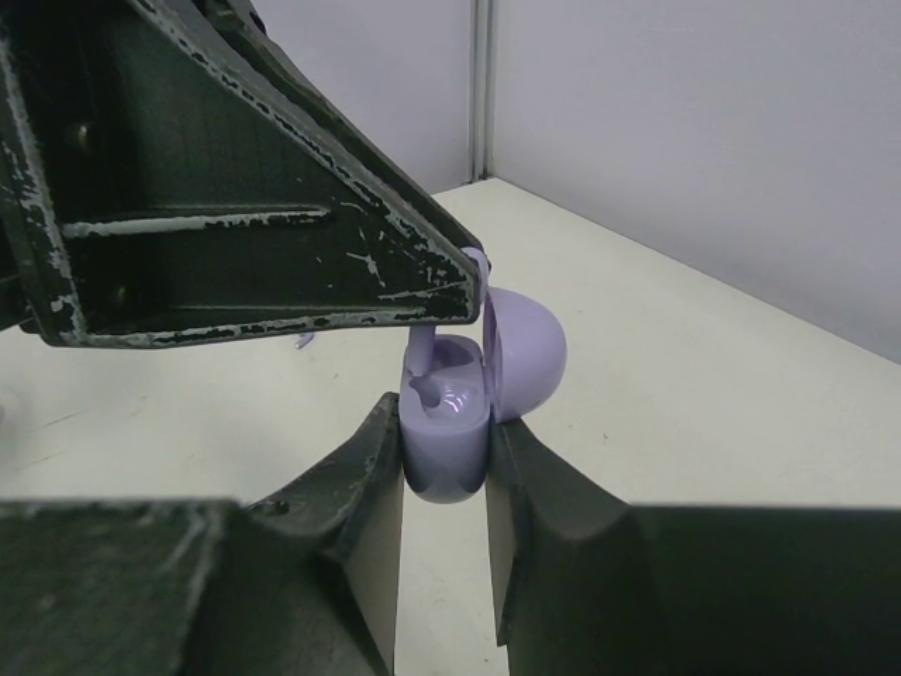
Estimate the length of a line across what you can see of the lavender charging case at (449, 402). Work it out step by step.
Physical size ≈ 4.6 cm
Edges: (404, 462), (531, 298)
Size in pixels = √((531 - 404)² + (462 - 298)²) = 207 px
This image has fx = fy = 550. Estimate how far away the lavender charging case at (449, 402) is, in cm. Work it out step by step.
Depth = focal length × physical size / size in pixels = 550 × 4.6 / 207 = 12.2 cm
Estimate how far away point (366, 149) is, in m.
0.127
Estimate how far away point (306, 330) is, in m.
0.115
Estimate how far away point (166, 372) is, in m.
0.491
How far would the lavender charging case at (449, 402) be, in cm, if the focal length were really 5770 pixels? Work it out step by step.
Depth = focal length × physical size / size in pixels = 5770 × 4.6 / 207 = 128.2 cm
